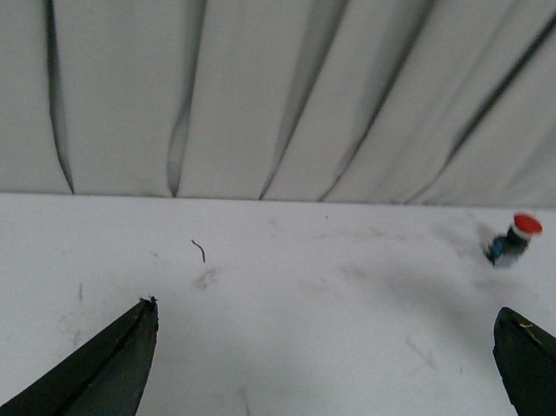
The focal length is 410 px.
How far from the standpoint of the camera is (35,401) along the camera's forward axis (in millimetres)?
65

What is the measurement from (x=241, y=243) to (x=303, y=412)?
7.95 inches

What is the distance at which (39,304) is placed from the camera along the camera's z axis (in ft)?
1.209

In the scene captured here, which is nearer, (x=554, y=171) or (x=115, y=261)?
(x=115, y=261)

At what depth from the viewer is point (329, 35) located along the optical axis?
0.383 meters

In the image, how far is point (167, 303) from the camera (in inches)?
15.80

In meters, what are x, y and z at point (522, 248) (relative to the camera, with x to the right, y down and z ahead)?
(0.327, 0.054, 0.540)

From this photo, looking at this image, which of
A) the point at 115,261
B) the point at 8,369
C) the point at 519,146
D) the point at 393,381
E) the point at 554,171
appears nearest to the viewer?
the point at 8,369

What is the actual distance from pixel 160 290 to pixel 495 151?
18.14 inches

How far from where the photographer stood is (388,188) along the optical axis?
0.562m

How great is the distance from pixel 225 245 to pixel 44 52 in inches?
10.04

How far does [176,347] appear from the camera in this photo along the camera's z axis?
36.8cm

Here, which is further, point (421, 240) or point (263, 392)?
point (421, 240)

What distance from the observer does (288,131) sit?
18.10 inches

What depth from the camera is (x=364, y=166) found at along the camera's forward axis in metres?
0.514

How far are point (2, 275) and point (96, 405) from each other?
383 millimetres

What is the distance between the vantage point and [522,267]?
22.66 inches

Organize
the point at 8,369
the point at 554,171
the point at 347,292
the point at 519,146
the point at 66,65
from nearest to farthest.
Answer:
the point at 8,369 < the point at 66,65 < the point at 347,292 < the point at 519,146 < the point at 554,171

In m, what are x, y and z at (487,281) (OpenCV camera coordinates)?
(0.278, 0.098, 0.537)

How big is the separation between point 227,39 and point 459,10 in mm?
212

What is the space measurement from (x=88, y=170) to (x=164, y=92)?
13.3 centimetres

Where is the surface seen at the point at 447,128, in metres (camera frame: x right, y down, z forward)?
(0.203, -0.096, 0.491)

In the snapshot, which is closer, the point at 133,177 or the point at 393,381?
the point at 393,381
